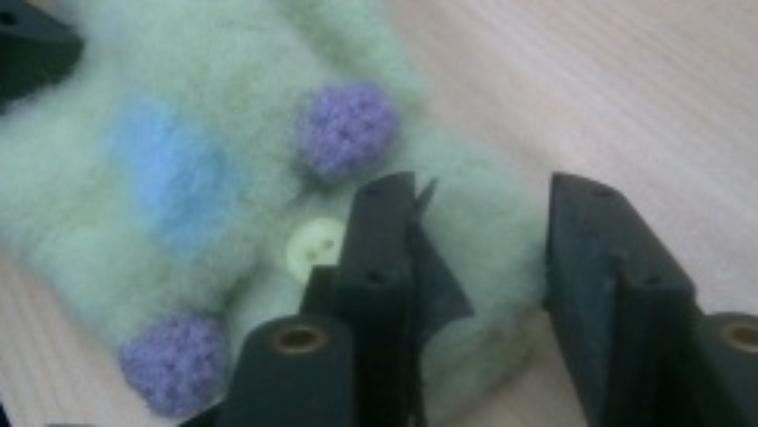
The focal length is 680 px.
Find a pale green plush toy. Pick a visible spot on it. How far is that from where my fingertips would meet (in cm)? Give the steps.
Where the fingertips would meet: at (473, 223), depth ≈ 11.2 cm
Pale green plush toy: at (160, 179), depth ≈ 10.9 cm
Forward = object depth - fingertip depth = 10.9 - 11.2 = -0.3 cm
Right of the fingertips ≈ -5.1 cm
Down from the fingertips ≈ -0.7 cm
Total distance = √(forward² + right² + down²) = √((-0.3)² + (-5.1)² + (-0.7)²) = 5.2 cm
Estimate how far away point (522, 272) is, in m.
0.095
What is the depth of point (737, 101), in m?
0.132
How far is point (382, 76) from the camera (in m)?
0.104
